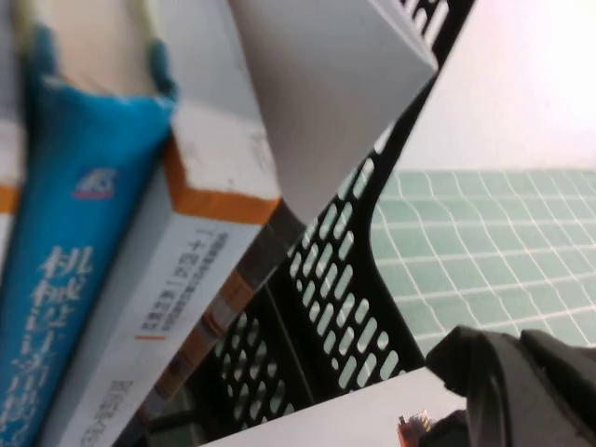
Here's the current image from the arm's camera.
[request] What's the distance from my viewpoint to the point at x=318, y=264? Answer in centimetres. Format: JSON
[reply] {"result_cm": 38.2}
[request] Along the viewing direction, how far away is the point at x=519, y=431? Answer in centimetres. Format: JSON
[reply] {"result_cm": 7.9}
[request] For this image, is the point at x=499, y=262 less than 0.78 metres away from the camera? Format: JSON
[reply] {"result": true}
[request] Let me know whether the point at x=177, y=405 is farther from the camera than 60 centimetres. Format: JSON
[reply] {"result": false}
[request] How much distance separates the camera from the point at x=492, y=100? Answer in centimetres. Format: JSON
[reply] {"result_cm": 54.8}
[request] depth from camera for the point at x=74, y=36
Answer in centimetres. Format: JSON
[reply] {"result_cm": 8.5}
